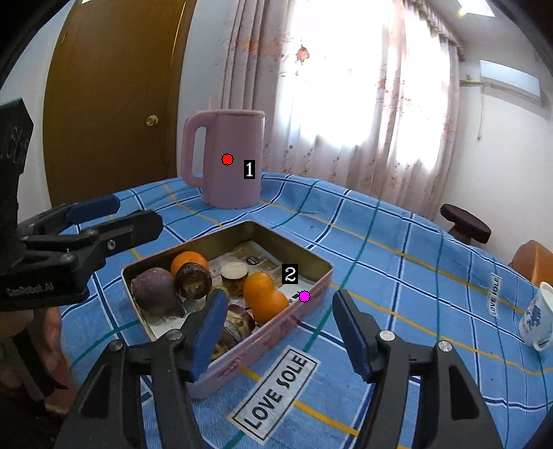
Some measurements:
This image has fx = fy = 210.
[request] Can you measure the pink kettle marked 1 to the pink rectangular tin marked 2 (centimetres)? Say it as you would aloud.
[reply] Thirty-three centimetres
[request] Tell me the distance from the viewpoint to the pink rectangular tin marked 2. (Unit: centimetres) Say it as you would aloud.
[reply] Nineteen centimetres
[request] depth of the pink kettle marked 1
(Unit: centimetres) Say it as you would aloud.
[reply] Forty centimetres
